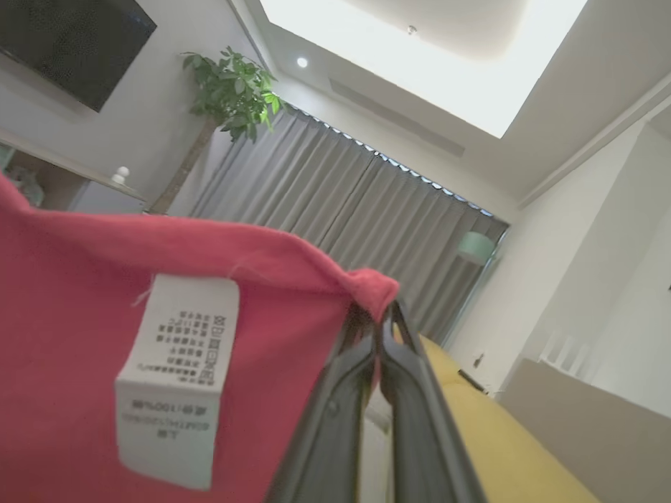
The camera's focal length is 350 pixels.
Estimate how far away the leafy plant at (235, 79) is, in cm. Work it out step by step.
True size ≈ 59.4 cm
Edges: (209, 117), (250, 59)
Apparent size = √((250 − 209)² + (117 − 59)²) = 71 px
Depth = focal length × true size / apparent size = 350 × 59.4 / 71 = 292.8 cm
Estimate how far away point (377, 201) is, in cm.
362.6
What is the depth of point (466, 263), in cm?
350.3
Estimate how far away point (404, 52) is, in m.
2.72
